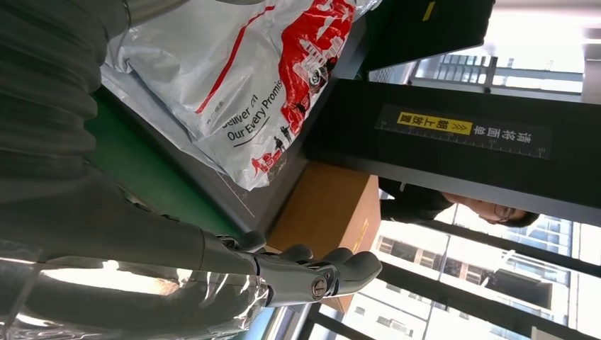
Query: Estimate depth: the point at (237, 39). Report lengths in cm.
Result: 19.1
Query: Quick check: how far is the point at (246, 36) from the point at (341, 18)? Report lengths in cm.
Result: 10.1
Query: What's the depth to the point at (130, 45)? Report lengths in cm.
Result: 16.4
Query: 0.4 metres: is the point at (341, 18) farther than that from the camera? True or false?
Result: False
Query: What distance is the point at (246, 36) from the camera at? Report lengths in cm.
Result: 19.5
